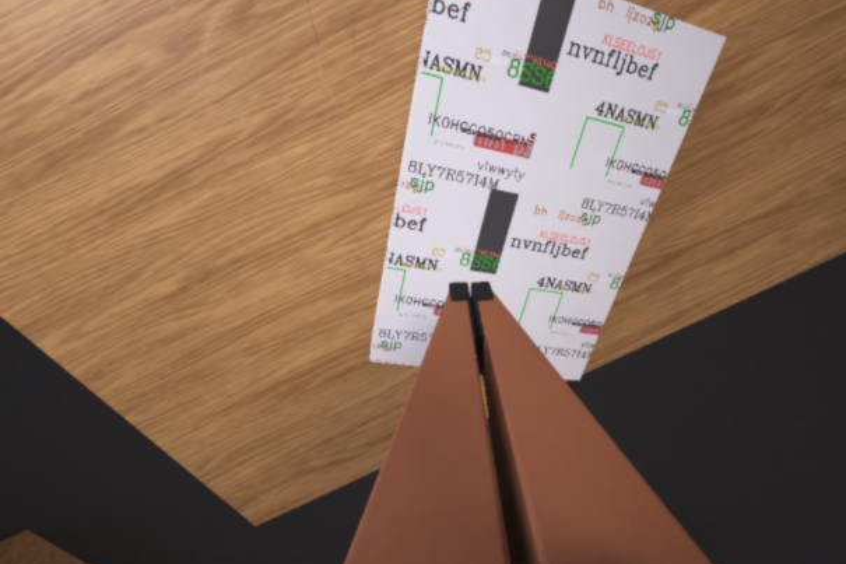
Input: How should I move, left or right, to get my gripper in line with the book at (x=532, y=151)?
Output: right
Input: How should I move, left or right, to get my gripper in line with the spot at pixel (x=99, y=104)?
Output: left
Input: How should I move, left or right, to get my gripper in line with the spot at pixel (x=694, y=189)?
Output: right
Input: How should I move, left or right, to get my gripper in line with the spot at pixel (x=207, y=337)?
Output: left
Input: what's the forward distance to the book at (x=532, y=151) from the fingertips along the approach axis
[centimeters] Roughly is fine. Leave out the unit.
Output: 7
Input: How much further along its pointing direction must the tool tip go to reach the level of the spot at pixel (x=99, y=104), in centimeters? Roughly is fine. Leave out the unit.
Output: 8
